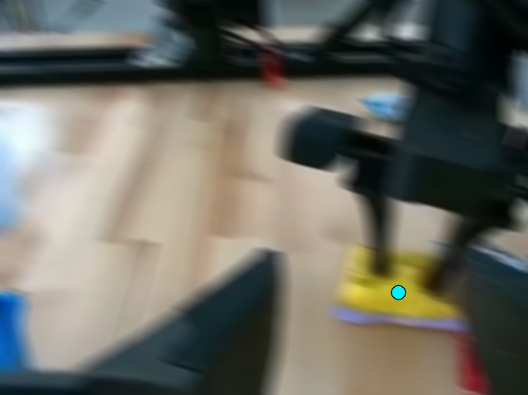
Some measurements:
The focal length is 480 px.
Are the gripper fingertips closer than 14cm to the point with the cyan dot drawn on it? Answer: no
